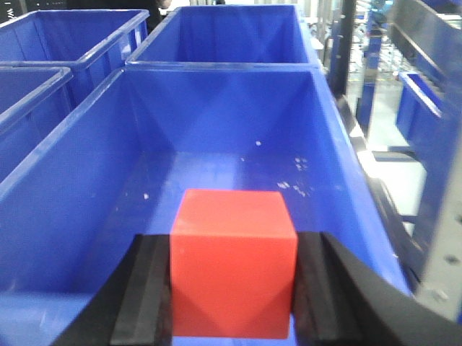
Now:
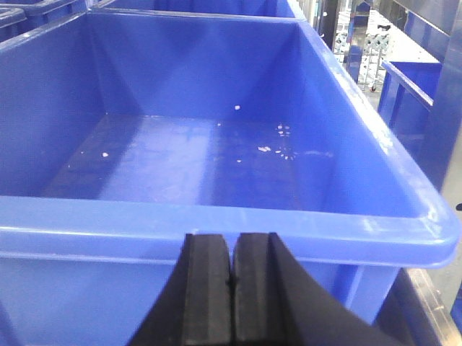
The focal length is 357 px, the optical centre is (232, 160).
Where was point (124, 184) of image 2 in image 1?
[164, 226]
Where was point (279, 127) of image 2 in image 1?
[297, 160]
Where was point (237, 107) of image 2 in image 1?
[258, 143]
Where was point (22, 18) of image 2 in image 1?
[69, 76]
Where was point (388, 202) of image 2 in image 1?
hidden
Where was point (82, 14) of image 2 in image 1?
[121, 71]
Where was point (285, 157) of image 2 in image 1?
[302, 193]
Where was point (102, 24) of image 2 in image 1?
[138, 79]
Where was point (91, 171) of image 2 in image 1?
[136, 214]
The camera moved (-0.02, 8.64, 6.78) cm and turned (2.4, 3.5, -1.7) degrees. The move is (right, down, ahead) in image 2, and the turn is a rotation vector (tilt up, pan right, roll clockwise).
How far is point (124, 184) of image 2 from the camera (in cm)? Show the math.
In image 1: (164, 226)
Lens distortion: small
Without the rotation = (164, 226) rotated by (-2.4, -3.5, 1.7) degrees = (138, 240)
Parallax in y = 240 - 184 = 56 px
Pixels from centre = 240 - 160 = 80 px
Depth = (focal length * move down - pixels from centre * move ahead) / parallax = (357 * 8.64 - 80 * 6.78) / 56 = (3084.48 - 542.4) / 56 = 2542.08 / 56 = 45.4 cm
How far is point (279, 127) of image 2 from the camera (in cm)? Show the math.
In image 1: (297, 160)
Lens distortion: small
Without the rotation = (297, 160) rotated by (-2.4, -3.5, 1.7) degrees = (274, 176)
Parallax in y = 176 - 127 = 49 px
Pixels from centre = 176 - 160 = 16 px
Depth = (focal length * move down - pixels from centre * move ahead) / parallax = (357 * 8.64 - 16 * 6.78) / 49 = (3084.48 - 108.48) / 49 = 2976 / 49 = 60.7 cm
